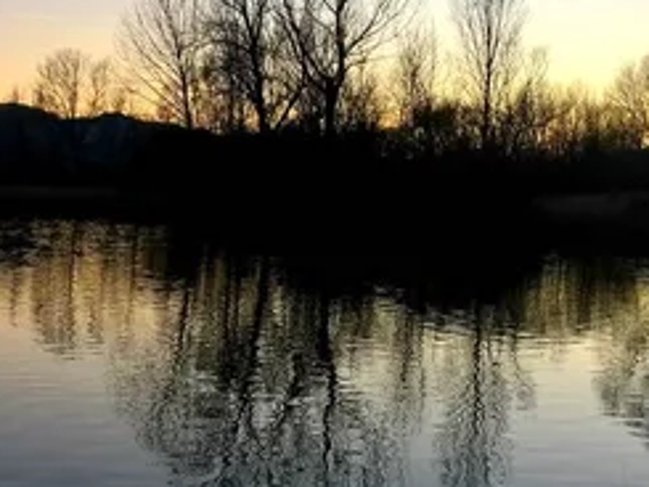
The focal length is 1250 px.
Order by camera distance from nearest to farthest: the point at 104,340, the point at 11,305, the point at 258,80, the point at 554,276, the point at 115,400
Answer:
the point at 115,400
the point at 104,340
the point at 11,305
the point at 554,276
the point at 258,80

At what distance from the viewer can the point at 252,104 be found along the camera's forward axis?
6400cm

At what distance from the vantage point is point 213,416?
627 inches

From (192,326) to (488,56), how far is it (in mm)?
47245

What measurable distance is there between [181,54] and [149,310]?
49960 millimetres

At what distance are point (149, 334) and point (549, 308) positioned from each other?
39.3 ft

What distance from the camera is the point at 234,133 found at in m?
66.2

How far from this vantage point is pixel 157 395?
1724 cm

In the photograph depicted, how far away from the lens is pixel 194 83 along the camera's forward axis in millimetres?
75348

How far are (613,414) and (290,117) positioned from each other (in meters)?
45.4

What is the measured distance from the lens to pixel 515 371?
21024mm

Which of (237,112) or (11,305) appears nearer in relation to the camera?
(11,305)

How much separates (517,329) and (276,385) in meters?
9.53

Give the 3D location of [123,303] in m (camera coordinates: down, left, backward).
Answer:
(1.39, 4.70, -28.89)

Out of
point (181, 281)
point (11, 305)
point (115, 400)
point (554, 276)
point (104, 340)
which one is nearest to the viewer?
point (115, 400)

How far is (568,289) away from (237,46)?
29.3 m

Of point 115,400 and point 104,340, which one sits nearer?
point 115,400

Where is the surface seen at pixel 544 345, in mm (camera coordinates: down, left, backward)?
(1972, -4202, -24595)

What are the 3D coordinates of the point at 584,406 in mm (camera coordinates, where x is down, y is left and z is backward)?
(2331, -3677, -18246)

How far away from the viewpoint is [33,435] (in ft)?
45.9

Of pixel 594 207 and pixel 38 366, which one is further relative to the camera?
pixel 594 207

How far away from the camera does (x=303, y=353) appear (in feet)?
71.0

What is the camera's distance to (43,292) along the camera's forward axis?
3043 cm
